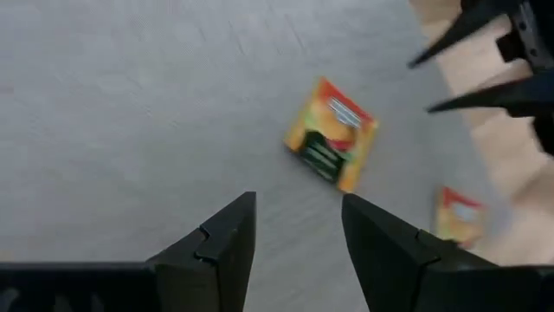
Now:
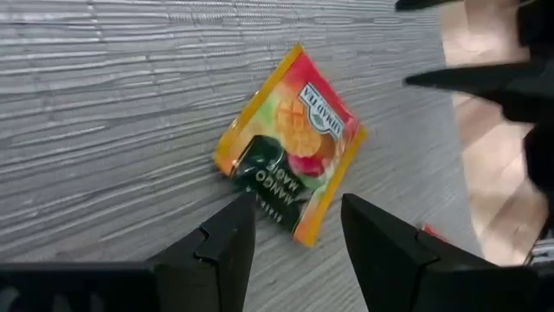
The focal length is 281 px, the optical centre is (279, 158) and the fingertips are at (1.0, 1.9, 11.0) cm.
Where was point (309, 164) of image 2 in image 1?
[339, 145]
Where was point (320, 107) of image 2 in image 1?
[344, 111]
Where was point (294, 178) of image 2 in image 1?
[331, 153]
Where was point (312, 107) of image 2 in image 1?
[338, 111]
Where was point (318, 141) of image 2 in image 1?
[343, 133]
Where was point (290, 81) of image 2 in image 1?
[321, 98]
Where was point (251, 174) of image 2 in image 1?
[307, 152]
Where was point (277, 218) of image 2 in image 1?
[327, 177]
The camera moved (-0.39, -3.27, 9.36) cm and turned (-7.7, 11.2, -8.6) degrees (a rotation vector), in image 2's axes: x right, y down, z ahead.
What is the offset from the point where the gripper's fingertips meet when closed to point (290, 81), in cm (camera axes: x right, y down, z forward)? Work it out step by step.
Same point in image 1: (321, 98)
Lens distortion: small, but the parallax is too slight for a reliable depth
Depth ≈ 13.5 cm
Right of the camera = (x - centre x) * depth / focal length = (290 - 279) * 13.5 / 281 = 0.5 cm
Down from the camera = (y - centre y) * depth / focal length = (81 - 158) * 13.5 / 281 = -3.7 cm
Offset = (right, down, depth) - fingertips = (0.5, -3.7, 13.5) - (1.0, 1.9, 11.0) = (-0.5, -5.6, 2.5) cm
Between the fingers? no
